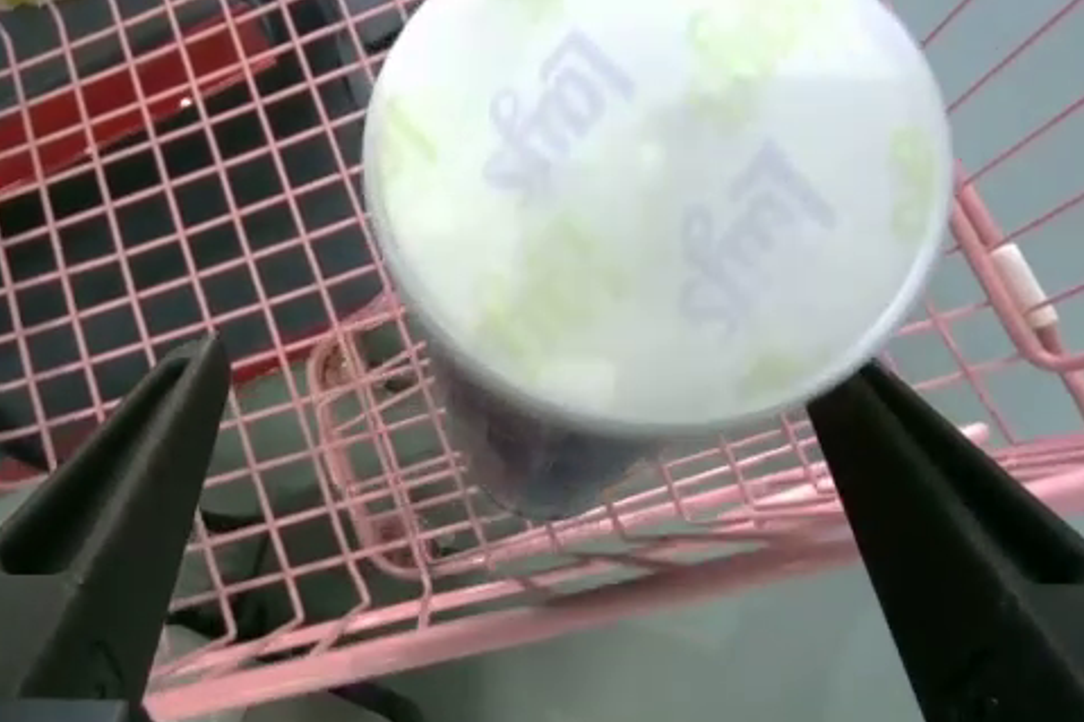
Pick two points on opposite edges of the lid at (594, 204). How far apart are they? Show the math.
True span: about 6.5 cm
Endpoints: (370, 204), (947, 204)
Apparent span = 947 - 370 = 577 px
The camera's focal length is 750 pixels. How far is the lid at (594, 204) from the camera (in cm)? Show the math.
Depth = focal length * true span / apparent span = 750 * 6.5 / 577 = 8.4 cm
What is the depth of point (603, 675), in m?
0.82
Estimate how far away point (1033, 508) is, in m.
0.08
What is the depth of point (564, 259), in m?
0.09
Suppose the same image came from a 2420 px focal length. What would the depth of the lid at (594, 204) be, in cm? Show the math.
Depth = focal length * true span / apparent span = 2420 * 6.5 / 577 = 27.3 cm
